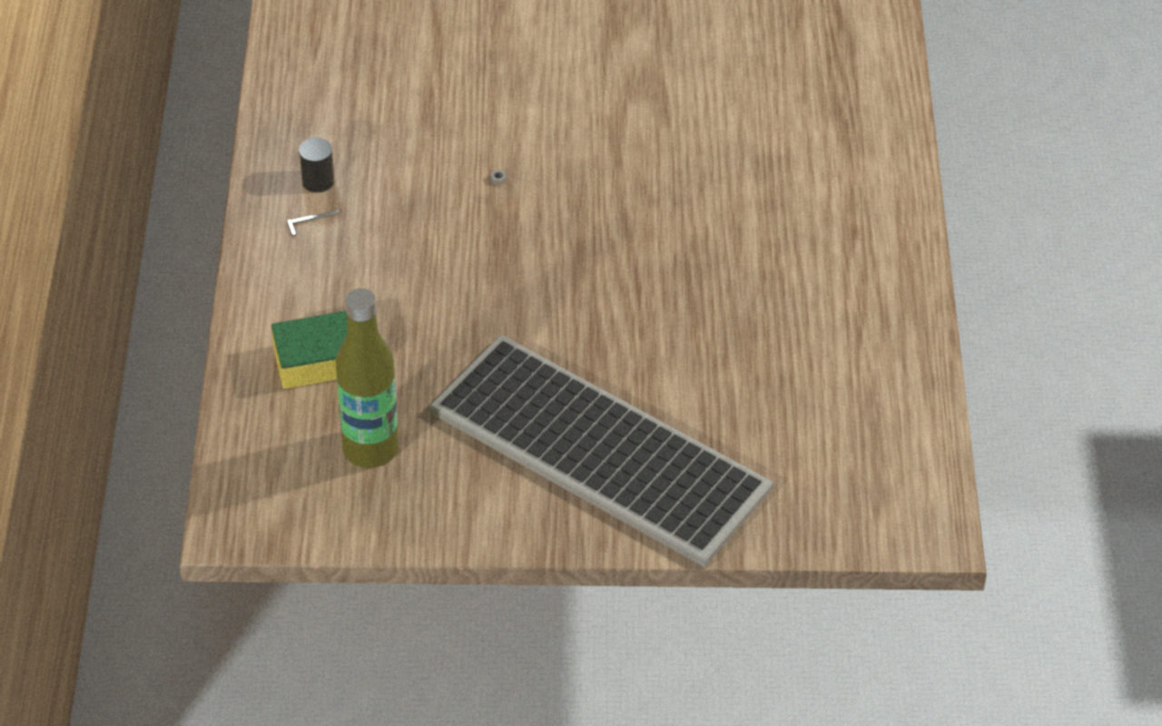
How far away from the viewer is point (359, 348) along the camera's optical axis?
2827 millimetres

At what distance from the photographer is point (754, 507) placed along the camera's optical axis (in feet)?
9.556

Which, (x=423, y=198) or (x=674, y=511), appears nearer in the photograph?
(x=674, y=511)

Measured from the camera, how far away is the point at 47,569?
3.360 metres

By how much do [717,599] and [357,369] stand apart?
0.975 m

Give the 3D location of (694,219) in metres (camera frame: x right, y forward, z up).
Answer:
(0.130, 3.203, 0.166)

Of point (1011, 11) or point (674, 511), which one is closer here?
point (674, 511)

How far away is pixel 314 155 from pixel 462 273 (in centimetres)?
22.6

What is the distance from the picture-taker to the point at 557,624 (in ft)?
11.942

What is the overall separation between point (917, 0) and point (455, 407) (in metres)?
0.885

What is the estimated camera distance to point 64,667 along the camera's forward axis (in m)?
3.485

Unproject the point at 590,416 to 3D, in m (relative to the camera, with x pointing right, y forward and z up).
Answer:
(0.010, 2.979, -0.057)

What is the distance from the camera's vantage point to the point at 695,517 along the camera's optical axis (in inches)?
113.71

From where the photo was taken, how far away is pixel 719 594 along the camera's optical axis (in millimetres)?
3676

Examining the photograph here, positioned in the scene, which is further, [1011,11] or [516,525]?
[1011,11]

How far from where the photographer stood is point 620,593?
144.72 inches

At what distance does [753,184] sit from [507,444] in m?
0.496
